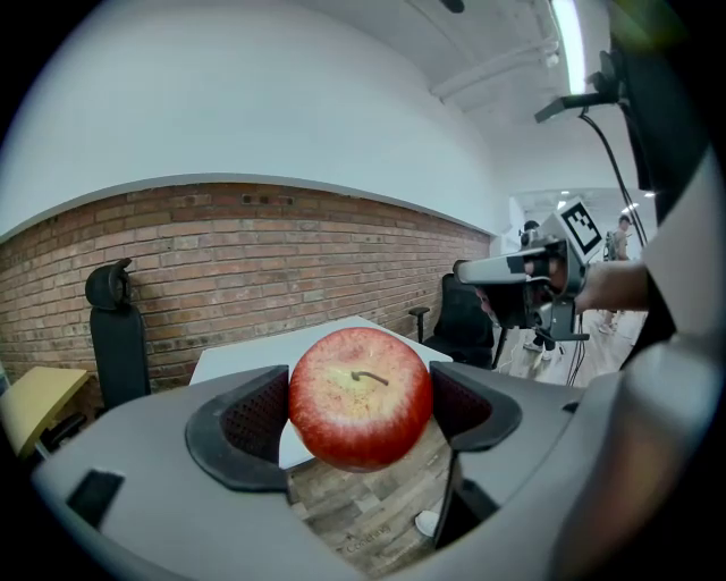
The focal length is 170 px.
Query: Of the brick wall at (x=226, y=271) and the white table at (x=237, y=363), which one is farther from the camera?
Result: Farther: the brick wall
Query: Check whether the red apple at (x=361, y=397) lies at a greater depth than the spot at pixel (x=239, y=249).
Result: nope
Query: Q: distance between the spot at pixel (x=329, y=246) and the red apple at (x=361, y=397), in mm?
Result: Looks like 824 mm.
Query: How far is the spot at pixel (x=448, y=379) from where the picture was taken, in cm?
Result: It's roughly 8.3 cm from the lens.
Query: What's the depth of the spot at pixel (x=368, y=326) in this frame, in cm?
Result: Maybe 81.8 cm.
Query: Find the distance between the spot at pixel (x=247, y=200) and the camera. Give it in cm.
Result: I'd say 59.3 cm.
